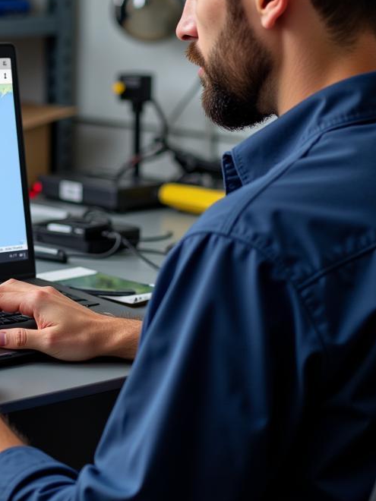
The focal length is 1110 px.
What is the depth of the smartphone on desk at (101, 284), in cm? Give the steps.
Edge pixels: (39, 273), (147, 302)
Physical size parallel to the image plane ≈ 14.9 cm
Size in pixels = sqrt((147 - 39)^2 + (302 - 273)^2) = 112 px
Depth = focal length * physical size / size in pixels = 1110 * 14.9 / 112 = 147.7 cm
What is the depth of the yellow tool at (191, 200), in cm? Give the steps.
Edge pixels: (160, 187), (221, 198)
Physical size parallel to the image plane ≈ 11.0 cm
Size in pixels = sqrt((221 - 160)^2 + (198 - 187)^2) = 62 px
Depth = focal length * physical size / size in pixels = 1110 * 11.0 / 62 = 196.9 cm
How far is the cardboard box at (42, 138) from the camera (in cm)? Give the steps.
Edge pixels: (30, 103), (30, 186)
Physical size parallel to the image plane ≈ 18.7 cm
Size in pixels = 186 - 103 = 83 px
Depth = focal length * physical size / size in pixels = 1110 * 18.7 / 83 = 250.1 cm
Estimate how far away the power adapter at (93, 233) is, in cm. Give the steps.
Edge pixels: (33, 226), (139, 241)
Physical size parallel to the image plane ≈ 16.5 cm
Size in pixels = sqrt((139 - 33)^2 + (241 - 226)^2) = 107 px
Depth = focal length * physical size / size in pixels = 1110 * 16.5 / 107 = 171.2 cm
